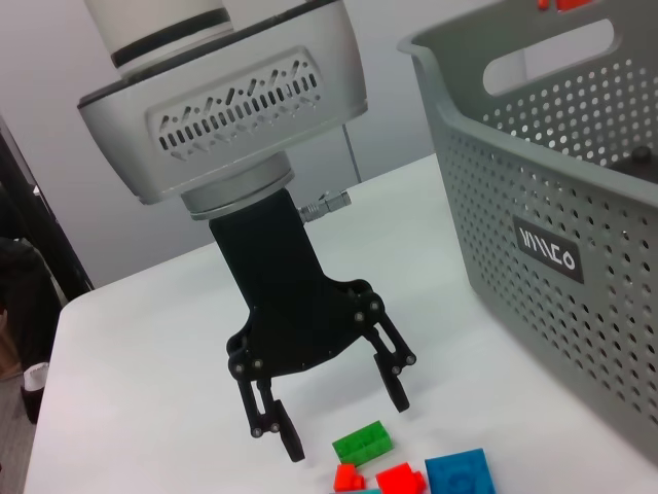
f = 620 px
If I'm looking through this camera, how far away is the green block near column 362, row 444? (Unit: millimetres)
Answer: 358mm
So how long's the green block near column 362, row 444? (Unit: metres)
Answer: 0.031m
